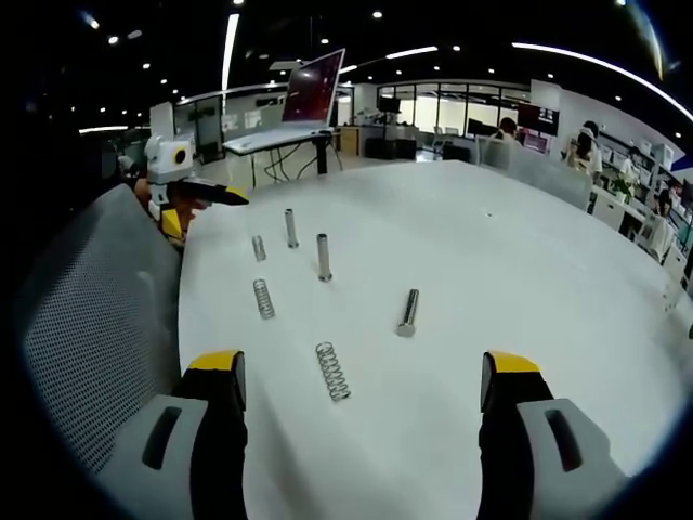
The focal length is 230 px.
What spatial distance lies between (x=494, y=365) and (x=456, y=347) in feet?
0.430

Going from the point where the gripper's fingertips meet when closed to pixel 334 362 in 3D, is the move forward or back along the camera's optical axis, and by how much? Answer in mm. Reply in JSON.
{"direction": "forward", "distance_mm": 55}

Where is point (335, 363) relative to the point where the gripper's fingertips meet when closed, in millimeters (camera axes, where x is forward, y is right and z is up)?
(54, -21, -29)

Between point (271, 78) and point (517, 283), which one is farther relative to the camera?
point (271, 78)

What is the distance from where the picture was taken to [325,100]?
51.9 centimetres

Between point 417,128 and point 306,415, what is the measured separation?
19.481ft

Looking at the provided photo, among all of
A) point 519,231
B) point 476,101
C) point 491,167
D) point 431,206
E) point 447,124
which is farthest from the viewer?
point 447,124

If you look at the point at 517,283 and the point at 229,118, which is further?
the point at 229,118

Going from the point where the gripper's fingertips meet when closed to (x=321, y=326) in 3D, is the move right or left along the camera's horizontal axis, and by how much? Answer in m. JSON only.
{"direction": "left", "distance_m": 0.037}

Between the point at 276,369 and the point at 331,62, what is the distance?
71.4cm

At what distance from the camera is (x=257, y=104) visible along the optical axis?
4.150 metres

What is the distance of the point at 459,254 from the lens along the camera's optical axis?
319mm

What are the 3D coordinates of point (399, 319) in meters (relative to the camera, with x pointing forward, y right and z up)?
(0.221, 0.044, -0.063)

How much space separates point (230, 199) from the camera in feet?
1.089

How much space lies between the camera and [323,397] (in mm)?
153

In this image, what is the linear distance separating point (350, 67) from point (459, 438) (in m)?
6.599

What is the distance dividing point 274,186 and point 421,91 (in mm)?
5886

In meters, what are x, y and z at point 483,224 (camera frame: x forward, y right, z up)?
(0.409, 0.258, 0.064)

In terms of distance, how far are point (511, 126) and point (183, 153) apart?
2.894 meters

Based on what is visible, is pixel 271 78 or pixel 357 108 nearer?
pixel 271 78

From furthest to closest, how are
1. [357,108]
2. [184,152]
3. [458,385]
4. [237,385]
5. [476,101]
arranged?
[357,108] > [476,101] > [184,152] > [458,385] > [237,385]

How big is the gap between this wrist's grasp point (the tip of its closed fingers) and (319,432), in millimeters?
70

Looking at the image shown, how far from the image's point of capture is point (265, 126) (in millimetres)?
4473

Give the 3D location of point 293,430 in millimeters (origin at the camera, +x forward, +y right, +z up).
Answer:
(127, -45, -126)

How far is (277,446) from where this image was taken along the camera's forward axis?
0.373 feet

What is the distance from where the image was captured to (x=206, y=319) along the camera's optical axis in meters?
0.214

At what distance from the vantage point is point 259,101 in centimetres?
414.2
